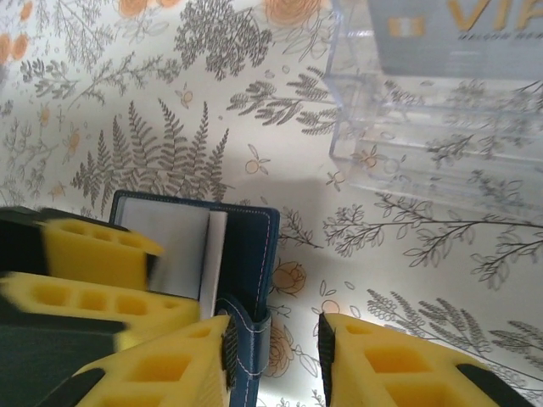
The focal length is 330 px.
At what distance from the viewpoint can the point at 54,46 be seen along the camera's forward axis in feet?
1.015

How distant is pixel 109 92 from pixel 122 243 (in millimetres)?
166

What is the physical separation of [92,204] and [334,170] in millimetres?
194

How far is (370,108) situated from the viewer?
162 mm

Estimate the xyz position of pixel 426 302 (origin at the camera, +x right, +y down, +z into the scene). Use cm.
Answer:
(6.5, 4.2, 14.1)

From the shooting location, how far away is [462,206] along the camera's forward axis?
138 mm

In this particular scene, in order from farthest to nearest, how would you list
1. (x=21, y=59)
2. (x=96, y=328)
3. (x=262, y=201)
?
(x=21, y=59) > (x=262, y=201) > (x=96, y=328)

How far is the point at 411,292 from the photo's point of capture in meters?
0.144

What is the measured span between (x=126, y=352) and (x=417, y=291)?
119 millimetres

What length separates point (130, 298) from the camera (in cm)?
11.2

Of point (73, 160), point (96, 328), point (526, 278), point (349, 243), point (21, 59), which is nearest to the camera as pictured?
point (96, 328)

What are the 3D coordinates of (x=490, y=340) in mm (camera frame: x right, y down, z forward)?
(85, 54, 129)

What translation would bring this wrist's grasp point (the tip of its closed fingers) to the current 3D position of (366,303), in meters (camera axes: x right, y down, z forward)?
(0.041, 0.010, 0.059)

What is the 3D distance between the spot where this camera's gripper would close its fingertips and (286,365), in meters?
0.087

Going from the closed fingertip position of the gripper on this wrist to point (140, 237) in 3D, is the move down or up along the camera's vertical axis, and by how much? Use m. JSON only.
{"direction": "up", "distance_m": 0.019}

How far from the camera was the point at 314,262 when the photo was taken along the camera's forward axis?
16.6cm

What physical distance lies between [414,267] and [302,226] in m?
0.056

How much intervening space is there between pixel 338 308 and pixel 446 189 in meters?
0.073

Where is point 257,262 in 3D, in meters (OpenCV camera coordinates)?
(-0.007, 0.025, 0.140)

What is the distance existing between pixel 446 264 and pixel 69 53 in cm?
34.2

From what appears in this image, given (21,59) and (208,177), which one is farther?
(21,59)

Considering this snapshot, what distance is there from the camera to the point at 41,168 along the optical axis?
0.296 m

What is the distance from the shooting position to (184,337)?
0.075 meters

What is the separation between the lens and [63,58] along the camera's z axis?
300 mm

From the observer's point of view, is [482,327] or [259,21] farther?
[259,21]

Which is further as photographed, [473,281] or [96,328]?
[473,281]

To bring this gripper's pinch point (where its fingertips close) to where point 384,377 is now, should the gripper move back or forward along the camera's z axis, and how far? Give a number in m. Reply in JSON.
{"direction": "back", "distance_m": 0.034}
